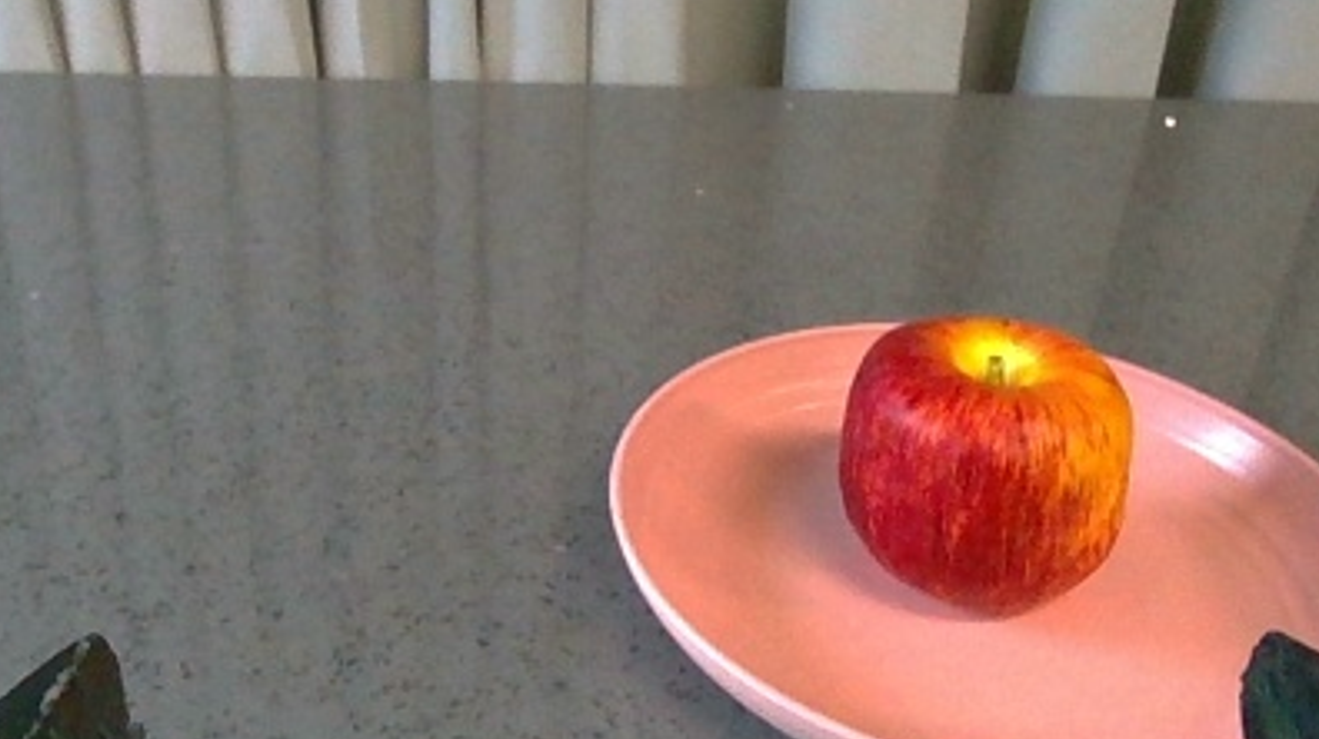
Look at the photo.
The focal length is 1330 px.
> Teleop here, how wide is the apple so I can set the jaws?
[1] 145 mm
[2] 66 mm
2
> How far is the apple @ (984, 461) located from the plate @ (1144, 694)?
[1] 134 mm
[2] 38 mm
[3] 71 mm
3
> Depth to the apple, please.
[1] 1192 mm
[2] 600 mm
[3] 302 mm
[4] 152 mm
3
